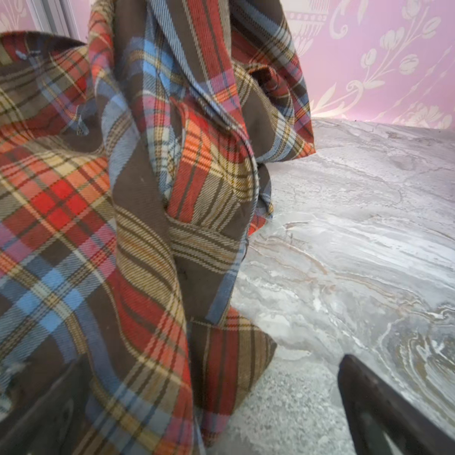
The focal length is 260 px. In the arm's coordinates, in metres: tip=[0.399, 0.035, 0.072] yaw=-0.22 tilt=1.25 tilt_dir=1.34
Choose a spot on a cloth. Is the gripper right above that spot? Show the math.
Cloth: pixel (50, 197)
Spot straight below the gripper: (207, 404)
Gap right in the image ≈ -0.076 m
Gap up in the image ≈ 0.061 m
Image right, in the arm's axes = (cos(yaw), sin(yaw)) = (cos(-0.22), sin(-0.22)) = (0.976, -0.218)
Image up, in the arm's axes = (-sin(yaw), cos(yaw)) = (0.218, 0.976)
Move = gap right × image right + gap up × image up = -0.076 × (0.976, -0.218) + 0.061 × (0.218, 0.976) = (-0.061, 0.076) m
Target = tip + move = (0.399, 0.035) + (-0.061, 0.076) = (0.338, 0.111) m
Distance to move = √((-0.061)² + 0.076²) = 0.097 m
Lined up (within 0.02 m)? 0.097 ≥ 0.02, so no
